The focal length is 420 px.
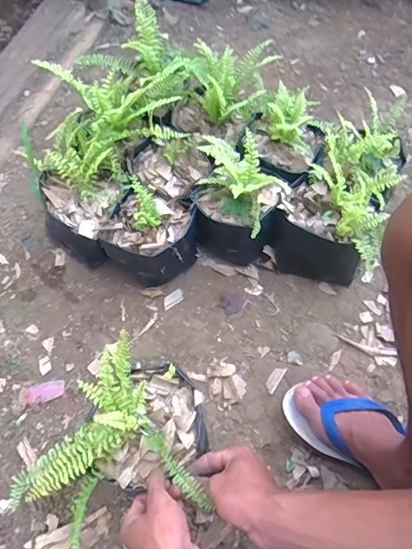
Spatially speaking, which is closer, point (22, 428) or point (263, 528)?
point (263, 528)

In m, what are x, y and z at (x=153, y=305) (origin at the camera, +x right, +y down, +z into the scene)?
(-0.097, 0.057, 0.780)

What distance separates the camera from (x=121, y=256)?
0.738 metres

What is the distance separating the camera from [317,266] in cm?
76.4

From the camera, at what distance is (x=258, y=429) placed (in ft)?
2.132

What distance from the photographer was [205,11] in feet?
4.058

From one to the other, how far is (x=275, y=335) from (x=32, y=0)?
49.42 inches

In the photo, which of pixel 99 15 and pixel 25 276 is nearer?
pixel 25 276

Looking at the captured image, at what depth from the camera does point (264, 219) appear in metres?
0.745

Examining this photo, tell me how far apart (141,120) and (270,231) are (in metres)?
0.342

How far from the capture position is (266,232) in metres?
0.760

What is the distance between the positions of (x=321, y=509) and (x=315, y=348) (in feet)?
1.093

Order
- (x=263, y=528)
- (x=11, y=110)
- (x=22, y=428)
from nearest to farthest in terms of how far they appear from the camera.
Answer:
(x=263, y=528), (x=22, y=428), (x=11, y=110)

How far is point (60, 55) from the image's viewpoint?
1111mm

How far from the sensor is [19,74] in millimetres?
1051

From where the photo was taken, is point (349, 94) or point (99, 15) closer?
point (349, 94)

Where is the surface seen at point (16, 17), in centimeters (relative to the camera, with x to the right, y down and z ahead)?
(-58.7, -79.7, 131.5)

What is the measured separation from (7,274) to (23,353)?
6.98 inches

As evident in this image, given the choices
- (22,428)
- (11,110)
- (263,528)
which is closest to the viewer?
(263,528)

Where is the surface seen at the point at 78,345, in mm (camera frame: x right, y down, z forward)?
(-223, 125, 744)

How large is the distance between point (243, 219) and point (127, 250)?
20.4cm

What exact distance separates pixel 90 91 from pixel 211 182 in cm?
26.9

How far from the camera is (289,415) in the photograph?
62.3 centimetres
